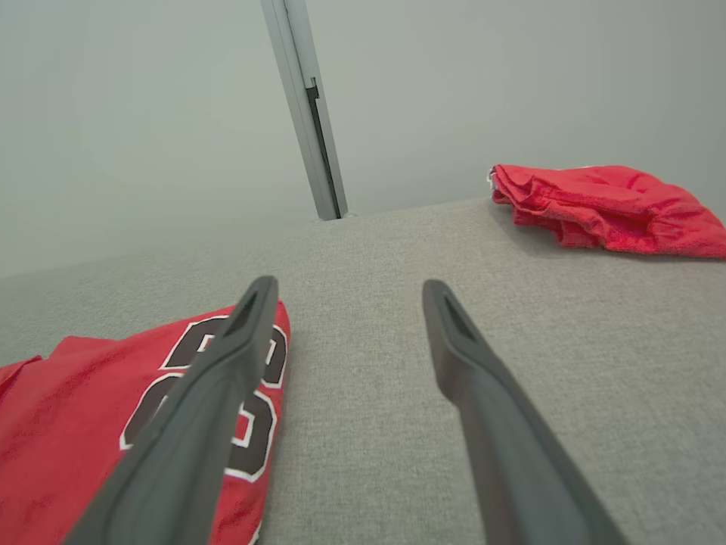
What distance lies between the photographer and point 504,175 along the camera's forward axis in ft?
1.231

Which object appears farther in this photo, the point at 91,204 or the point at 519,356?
the point at 91,204

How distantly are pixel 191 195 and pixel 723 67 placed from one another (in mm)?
986

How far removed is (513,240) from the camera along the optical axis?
0.338 meters

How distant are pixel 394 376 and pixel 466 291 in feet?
0.316

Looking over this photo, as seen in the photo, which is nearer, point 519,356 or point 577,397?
point 577,397

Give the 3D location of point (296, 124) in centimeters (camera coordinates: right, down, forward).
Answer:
(-12.3, -27.7, 68.2)

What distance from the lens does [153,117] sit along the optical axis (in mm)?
683

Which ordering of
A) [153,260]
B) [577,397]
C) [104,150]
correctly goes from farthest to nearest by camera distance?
[104,150] → [153,260] → [577,397]

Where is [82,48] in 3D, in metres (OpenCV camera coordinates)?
(-0.500, -0.400, 0.626)

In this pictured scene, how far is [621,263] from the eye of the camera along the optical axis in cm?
28.6

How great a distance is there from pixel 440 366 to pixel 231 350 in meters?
0.049

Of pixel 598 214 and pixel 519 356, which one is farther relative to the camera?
pixel 598 214

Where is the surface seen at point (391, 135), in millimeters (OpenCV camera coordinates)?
(53, -255, 686)

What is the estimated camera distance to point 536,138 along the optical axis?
0.673m

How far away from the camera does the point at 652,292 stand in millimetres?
254

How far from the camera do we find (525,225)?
1.170 feet

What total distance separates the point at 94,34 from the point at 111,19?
0.143 feet

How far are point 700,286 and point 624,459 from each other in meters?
0.158

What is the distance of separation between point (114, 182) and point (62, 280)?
0.383 metres

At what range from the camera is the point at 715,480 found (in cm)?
15.7

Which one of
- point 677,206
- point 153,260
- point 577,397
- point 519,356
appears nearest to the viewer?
point 577,397

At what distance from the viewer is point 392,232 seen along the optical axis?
39.8 cm
